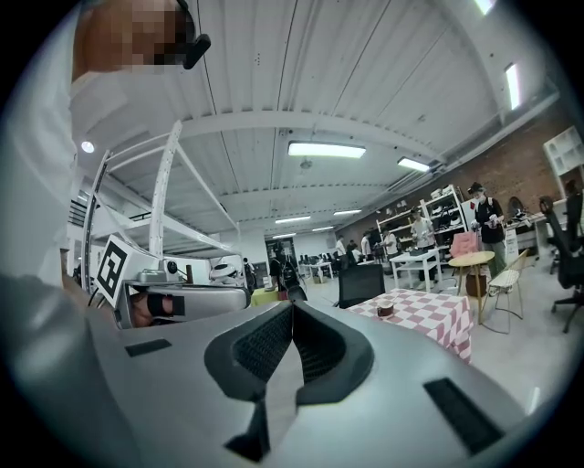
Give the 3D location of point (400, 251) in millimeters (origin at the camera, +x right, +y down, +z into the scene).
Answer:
(3096, 535, 3381)

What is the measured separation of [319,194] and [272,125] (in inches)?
97.93

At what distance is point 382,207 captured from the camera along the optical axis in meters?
4.674

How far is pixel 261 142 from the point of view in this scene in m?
1.784

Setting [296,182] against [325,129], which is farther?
[296,182]

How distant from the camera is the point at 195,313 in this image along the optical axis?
10.8cm

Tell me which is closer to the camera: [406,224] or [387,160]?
[387,160]

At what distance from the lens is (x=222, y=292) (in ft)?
0.406

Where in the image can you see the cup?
(385, 310)

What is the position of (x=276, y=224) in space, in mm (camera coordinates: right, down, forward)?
(-560, -316, 4901)

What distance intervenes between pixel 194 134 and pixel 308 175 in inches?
89.57

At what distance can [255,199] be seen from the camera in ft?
10.441

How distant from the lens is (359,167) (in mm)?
2831

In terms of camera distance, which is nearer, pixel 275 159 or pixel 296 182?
pixel 275 159

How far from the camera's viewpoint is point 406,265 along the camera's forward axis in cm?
226.4

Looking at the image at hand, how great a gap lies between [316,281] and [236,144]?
5016 millimetres

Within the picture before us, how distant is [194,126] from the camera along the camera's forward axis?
1.147 metres

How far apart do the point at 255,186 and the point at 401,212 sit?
4.545m
